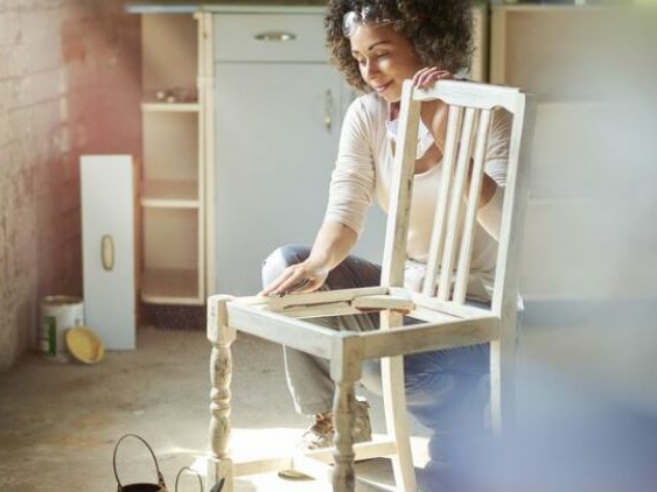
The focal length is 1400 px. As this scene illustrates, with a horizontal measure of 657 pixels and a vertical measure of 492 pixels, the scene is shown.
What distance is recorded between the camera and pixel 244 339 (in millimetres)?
4227

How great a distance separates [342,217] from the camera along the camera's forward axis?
2.80 metres

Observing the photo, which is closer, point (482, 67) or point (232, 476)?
point (232, 476)

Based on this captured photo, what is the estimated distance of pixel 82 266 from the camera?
15.3 feet

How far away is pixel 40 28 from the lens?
4165mm

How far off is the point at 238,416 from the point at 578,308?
1.44 metres

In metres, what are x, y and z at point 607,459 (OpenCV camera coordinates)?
(0.61, 0.47, 3.07)

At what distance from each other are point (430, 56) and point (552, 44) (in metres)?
1.95

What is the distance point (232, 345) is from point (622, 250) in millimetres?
1319

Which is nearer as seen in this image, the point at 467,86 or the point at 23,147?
the point at 467,86

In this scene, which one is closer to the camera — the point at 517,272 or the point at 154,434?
the point at 517,272

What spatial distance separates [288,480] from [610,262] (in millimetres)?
1870

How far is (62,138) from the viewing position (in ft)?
14.5

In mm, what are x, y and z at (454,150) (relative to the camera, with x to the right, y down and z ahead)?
(228, -172, 2529)

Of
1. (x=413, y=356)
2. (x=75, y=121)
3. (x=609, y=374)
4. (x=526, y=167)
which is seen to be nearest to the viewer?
(x=526, y=167)

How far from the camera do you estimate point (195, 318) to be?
446 cm

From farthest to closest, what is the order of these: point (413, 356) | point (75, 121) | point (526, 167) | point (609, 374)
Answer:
point (75, 121)
point (609, 374)
point (413, 356)
point (526, 167)

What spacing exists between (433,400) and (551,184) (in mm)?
1701

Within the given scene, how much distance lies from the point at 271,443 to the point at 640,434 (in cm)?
86

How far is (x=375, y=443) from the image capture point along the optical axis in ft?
8.93

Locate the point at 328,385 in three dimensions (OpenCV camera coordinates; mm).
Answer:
(0, 289, 2898)

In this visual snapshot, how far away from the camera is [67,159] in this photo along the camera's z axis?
448 cm

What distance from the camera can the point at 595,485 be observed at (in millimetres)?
2894
